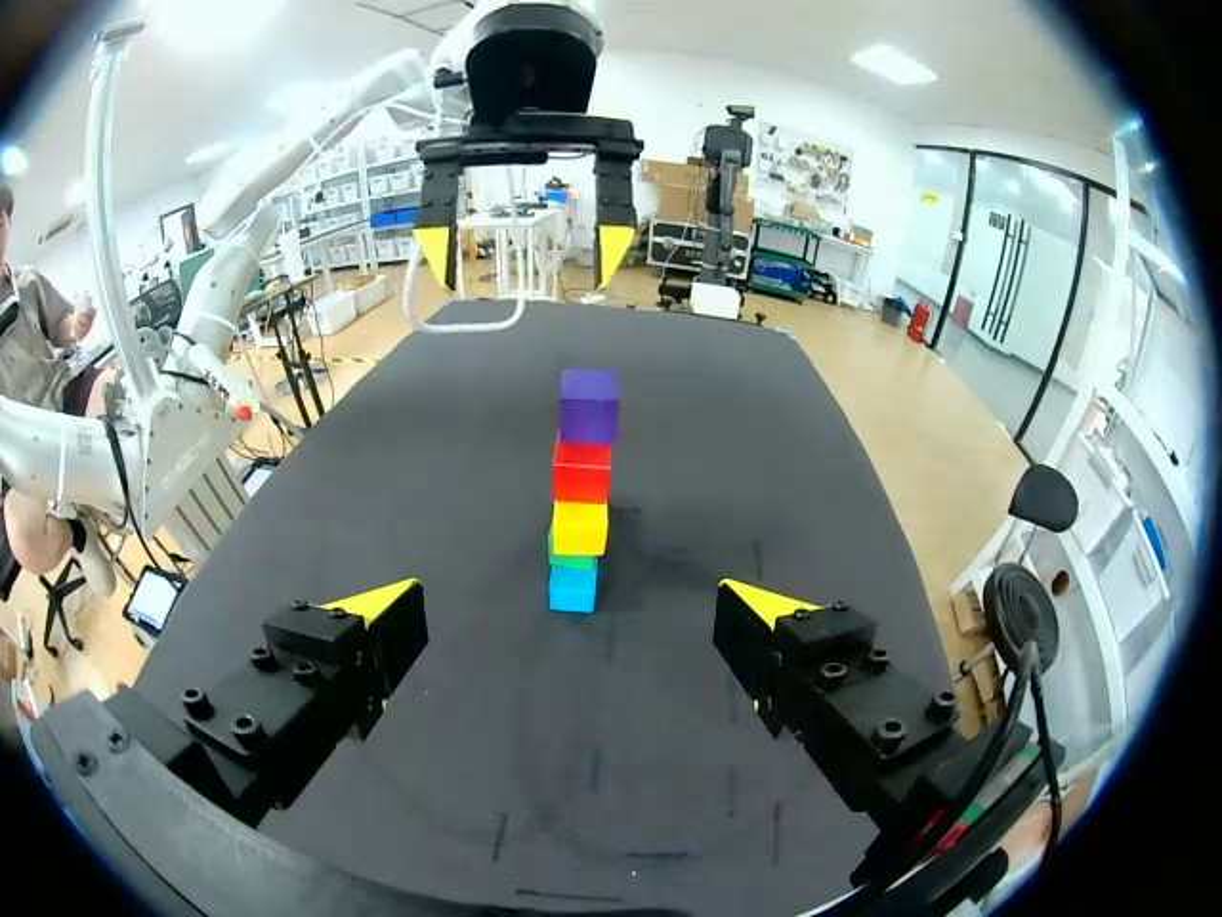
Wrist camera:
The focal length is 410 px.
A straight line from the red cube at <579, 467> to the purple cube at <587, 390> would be four centimetres long.
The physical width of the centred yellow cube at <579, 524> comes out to three centimetres.
